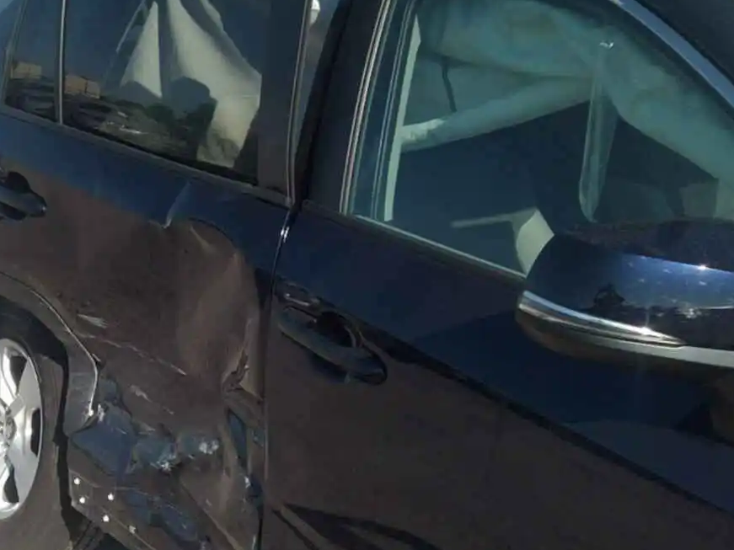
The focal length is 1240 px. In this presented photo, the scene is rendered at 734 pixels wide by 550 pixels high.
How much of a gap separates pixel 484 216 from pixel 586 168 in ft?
0.65

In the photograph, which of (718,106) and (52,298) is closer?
(718,106)

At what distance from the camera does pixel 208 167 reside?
112 inches

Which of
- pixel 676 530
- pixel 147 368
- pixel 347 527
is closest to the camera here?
pixel 676 530

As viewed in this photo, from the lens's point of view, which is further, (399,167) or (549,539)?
(399,167)

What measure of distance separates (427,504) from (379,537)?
163 millimetres

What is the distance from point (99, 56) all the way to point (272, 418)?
1.26 meters

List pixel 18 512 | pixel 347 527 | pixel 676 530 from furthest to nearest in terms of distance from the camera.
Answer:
pixel 18 512, pixel 347 527, pixel 676 530

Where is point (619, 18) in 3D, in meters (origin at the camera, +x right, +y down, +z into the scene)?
(0.42, -0.43, 2.19)

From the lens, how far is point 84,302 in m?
3.16

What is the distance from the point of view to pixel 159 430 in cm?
296

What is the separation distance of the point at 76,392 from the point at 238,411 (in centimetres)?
74

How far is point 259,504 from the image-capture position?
2630mm

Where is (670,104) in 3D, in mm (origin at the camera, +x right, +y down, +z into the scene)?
(490, -276, 2144)

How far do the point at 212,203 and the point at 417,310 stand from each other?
0.69 meters

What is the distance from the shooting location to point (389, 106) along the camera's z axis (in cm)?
254

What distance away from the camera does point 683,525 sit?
1.84m

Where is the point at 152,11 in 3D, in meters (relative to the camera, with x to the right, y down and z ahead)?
(-0.55, -0.68, 3.19)

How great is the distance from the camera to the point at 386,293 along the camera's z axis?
2.32 m

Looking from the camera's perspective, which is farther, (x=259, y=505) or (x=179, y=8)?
(x=179, y=8)

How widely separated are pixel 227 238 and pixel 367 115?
403mm

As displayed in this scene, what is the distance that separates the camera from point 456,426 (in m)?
2.16

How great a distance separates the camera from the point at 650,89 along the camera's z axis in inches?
85.6
